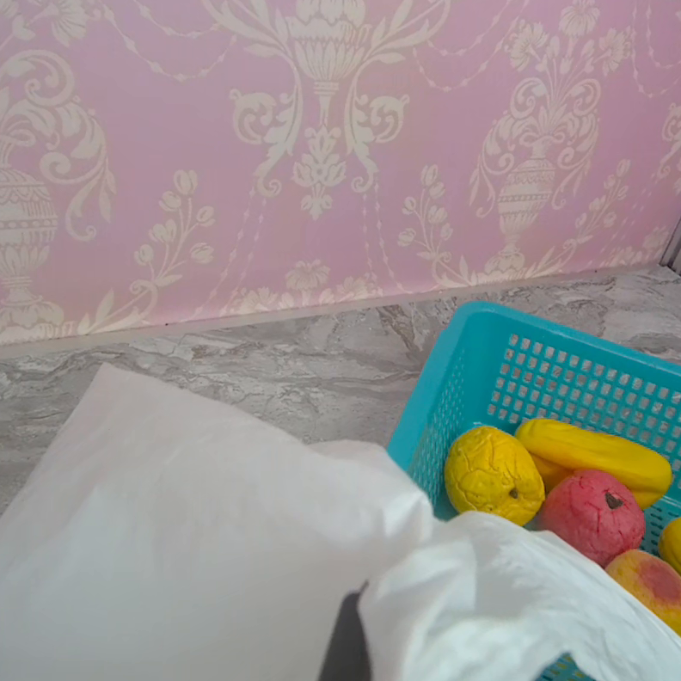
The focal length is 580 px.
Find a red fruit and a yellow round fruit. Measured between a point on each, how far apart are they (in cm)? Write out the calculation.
Red fruit: at (592, 512), depth: about 43.0 cm
Yellow round fruit: at (494, 480), depth: about 44.1 cm
Gap across the image: about 7.3 cm
Depth gap = 44.1 - 43.0 = 1.1 cm
Total distance = sqrt(gap across the image^2 + depth gap^2) = sqrt(7.3^2 + 1.1^2) = 7.4 cm
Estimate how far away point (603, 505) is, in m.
0.434
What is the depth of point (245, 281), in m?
0.642
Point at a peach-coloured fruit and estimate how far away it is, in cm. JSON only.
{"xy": [637, 569], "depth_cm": 39.1}
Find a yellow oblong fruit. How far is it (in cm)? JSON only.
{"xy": [563, 444], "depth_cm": 49.4}
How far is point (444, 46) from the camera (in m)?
0.593
